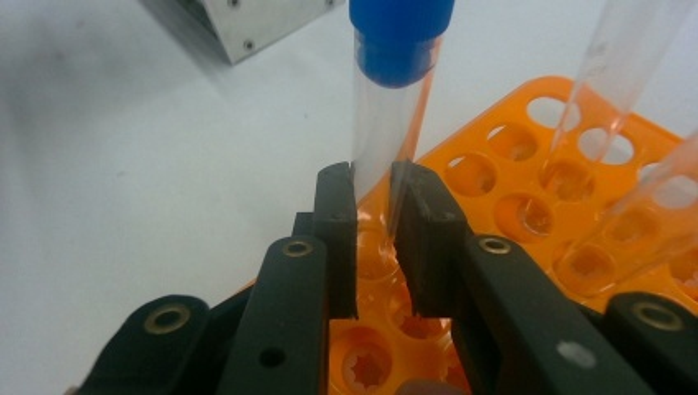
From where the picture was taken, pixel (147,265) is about 17.5 cm away.
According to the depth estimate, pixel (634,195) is 11.4 cm from the camera.
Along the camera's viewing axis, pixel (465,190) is 12.4 cm out.
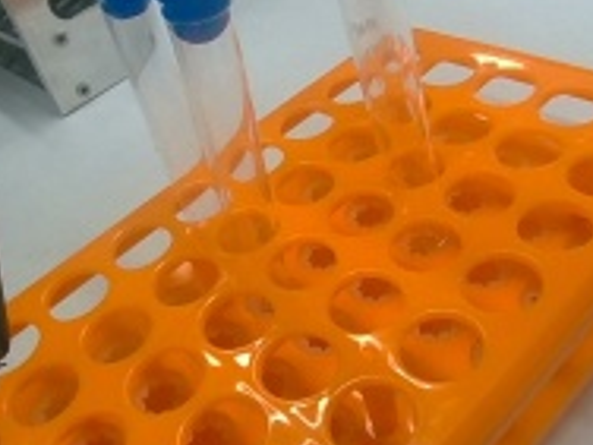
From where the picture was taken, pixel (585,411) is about 18.5 cm away.
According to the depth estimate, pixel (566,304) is 15.1 cm from the camera.
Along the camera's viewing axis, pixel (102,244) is 20.1 cm out.
